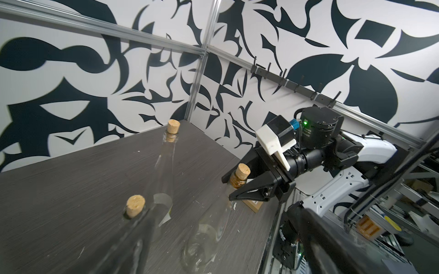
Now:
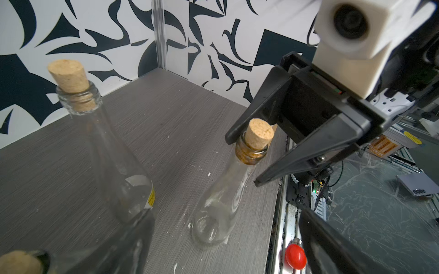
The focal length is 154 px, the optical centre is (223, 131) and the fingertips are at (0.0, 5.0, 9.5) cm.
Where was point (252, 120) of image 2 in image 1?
[240, 164]
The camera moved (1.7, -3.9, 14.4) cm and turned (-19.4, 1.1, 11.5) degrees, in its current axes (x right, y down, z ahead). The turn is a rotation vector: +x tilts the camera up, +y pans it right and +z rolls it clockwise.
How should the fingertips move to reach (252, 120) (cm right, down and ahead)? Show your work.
In image 1: (240, 164)
Lens distortion: small, but non-square pixels can throw off triangulation
Estimated depth ≈ 13.4 cm
Right of the camera = (x - centre x) × depth / focal length = (252 - 223) × 13.4 / 154 = 2.5 cm
Down from the camera = (y - centre y) × depth / focal length = (120 - 131) × 13.4 / 154 = -1.0 cm
From the fingertips = (right, down, depth) - fingertips = (2.5, -1.0, 13.4) - (0.0, 5.0, 9.5) = (2.5, -6.0, 3.9) cm
Between the fingers? no
